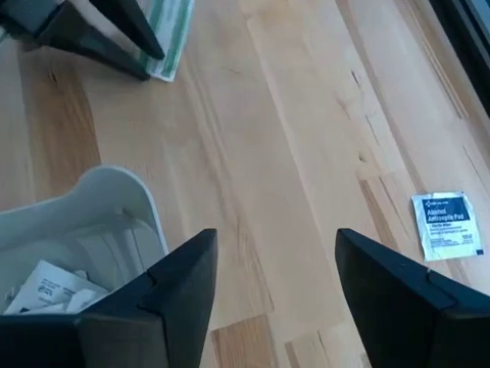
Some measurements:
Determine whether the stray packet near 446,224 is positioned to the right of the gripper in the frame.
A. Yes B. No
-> A
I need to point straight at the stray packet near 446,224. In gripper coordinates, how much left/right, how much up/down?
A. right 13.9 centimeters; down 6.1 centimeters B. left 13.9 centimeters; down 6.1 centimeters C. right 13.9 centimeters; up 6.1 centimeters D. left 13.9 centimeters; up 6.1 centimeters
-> A
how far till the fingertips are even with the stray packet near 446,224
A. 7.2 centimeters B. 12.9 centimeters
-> B
